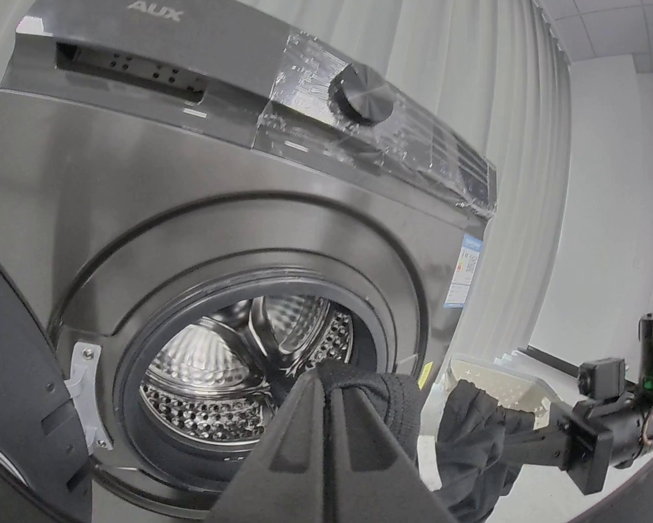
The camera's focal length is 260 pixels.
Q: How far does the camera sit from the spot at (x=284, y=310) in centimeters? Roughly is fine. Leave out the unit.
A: 60
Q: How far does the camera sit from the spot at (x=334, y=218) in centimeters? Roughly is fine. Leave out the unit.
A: 24
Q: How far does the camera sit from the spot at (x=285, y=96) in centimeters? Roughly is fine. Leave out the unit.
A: 17
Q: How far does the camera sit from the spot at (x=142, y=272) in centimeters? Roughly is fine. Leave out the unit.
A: 17
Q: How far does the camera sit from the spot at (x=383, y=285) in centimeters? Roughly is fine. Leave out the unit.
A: 30
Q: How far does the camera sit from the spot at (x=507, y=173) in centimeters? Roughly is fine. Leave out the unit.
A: 110
